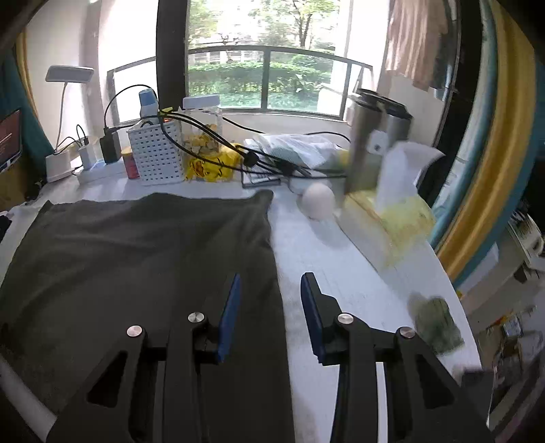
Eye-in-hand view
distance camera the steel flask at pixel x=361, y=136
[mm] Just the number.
229
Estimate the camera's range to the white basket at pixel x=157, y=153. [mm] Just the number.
294
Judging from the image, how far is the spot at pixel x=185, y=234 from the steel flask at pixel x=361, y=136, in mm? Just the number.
247
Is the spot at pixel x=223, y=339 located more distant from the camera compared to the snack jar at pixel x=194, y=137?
no
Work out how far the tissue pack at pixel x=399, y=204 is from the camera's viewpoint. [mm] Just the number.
208
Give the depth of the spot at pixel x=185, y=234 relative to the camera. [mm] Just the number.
235
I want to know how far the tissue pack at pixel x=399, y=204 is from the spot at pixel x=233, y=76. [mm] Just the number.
1822
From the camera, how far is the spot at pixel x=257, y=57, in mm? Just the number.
1324
